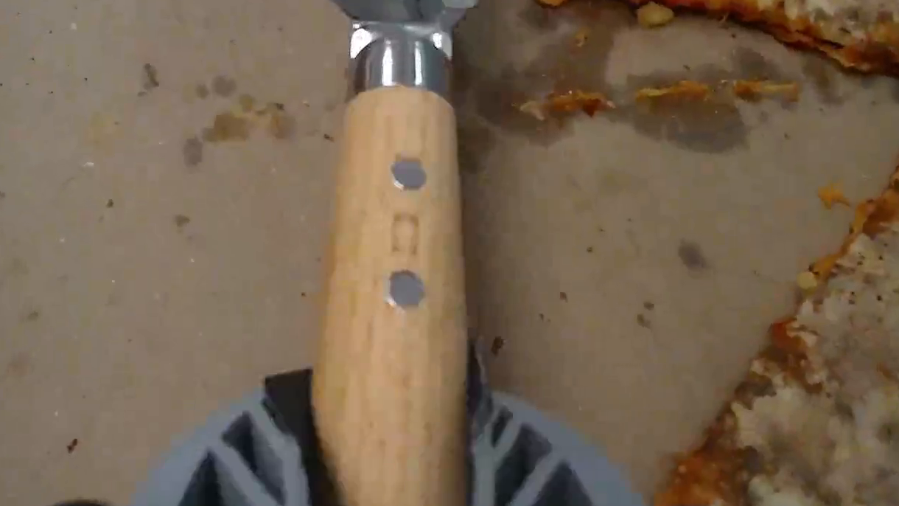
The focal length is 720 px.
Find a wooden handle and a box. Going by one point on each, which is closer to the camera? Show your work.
Wooden handle: at (391, 354), depth ≈ 9.9 cm
Box: at (18, 227), depth ≈ 19.1 cm
Compare the depths: 9.9 < 19.1
Closer to the camera: wooden handle
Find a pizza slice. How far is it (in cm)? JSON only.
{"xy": [856, 451], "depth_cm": 16.4}
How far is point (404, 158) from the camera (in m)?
0.116
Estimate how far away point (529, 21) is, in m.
0.252
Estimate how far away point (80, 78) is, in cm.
22.0
